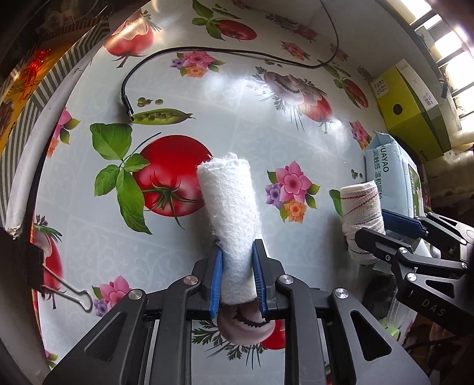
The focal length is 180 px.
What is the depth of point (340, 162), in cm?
18.8
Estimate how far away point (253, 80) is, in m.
0.175
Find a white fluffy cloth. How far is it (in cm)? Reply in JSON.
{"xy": [224, 179], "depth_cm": 10.9}
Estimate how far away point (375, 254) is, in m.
0.107
